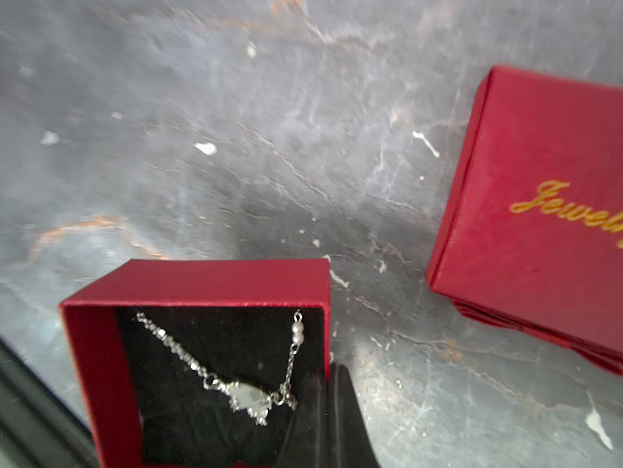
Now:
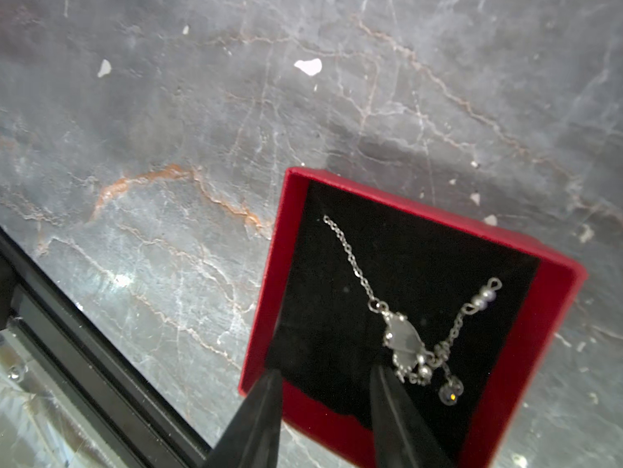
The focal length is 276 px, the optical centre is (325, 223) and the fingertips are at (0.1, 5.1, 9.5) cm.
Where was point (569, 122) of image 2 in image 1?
[365, 194]
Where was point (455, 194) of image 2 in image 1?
[303, 240]
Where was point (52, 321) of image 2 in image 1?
out of view
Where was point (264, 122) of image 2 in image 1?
[174, 185]
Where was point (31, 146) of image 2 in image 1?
out of view
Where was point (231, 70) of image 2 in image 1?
[150, 146]
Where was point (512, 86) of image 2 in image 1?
[332, 169]
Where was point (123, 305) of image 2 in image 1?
[52, 338]
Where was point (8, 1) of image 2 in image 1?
out of view
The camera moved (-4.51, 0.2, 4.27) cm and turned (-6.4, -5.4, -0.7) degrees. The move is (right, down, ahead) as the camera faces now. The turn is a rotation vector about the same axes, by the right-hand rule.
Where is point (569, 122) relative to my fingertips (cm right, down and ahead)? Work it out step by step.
Match in image 1: (365, 194)
Lens distortion: small
Corrected for the turn = (365, 194) rotated by (6.4, 5.4, 0.7) degrees = (394, 162)
Disparity in x = 394 - 569 = -175 px
Pixels from centre = 394 - 325 = 69 px
Depth = (focal length × move right - pixels from centre × move ahead) / disparity = (276 × (-4.51) - 69 × 4.27) / (-175) = (-1244.76 - 294.63) / (-175) = -1539.39 / (-175) = 8.8 cm
Right of the camera ≈ 7.8 cm
Down from the camera ≈ -3.0 cm
From the fingertips = (right, down, depth) - fingertips = (7.8, -3.0, 8.8) - (0.1, 5.1, 9.5) = (7.7, -8.1, -0.7) cm
If I closed now, would that point be between the fingertips? no
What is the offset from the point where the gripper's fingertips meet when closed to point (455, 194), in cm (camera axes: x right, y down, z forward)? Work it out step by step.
Match in image 1: (303, 240)
Lens distortion: small
Corrected for the turn = (303, 240) rotated by (6.4, 5.4, 0.7) degrees = (329, 209)
Disparity in x = 329 - 455 = -126 px
Pixels from centre = 329 - 325 = 4 px
Depth = (focal length × move right - pixels from centre × move ahead) / disparity = (276 × (-4.51) - 4 × 4.27) / (-126) = (-1244.76 - 17.08) / (-126) = -1261.84 / (-126) = 10.0 cm
Right of the camera = (x - centre x) × depth / focal length = (455 - 325) × 10.0 / 276 = 4.7 cm
Down from the camera = (y - centre y) × depth / focal length = (194 - 223) × 10.0 / 276 = -1.1 cm
From the fingertips = (right, down, depth) - fingertips = (4.7, -1.1, 10.0) - (0.1, 5.1, 9.5) = (4.6, -6.2, 0.5) cm
If I closed now, would that point be between the fingertips? no
